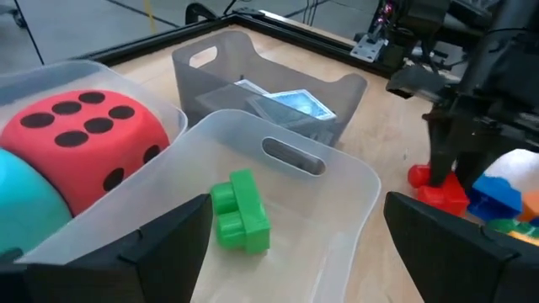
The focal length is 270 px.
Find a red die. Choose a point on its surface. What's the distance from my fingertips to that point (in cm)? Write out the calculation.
Where the fingertips would meet: at (297, 202), depth ≈ 11.0 cm
Red die: at (80, 139), depth ≈ 16.7 cm
Forward = object depth - fingertip depth = 16.7 - 11.0 = 5.7 cm
Right of the fingertips ≈ -12.8 cm
Down from the fingertips ≈ -2.9 cm
Distance = √(forward² + right² + down²) = √(5.7² + (-12.8)² + (-2.9)²) = 14.3 cm
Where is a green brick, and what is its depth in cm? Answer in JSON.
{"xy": [241, 211], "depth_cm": 20.7}
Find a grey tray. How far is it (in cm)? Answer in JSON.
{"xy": [203, 93], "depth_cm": 27.8}
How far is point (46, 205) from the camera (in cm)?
15.3
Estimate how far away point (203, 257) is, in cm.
9.6
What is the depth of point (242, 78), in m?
0.398
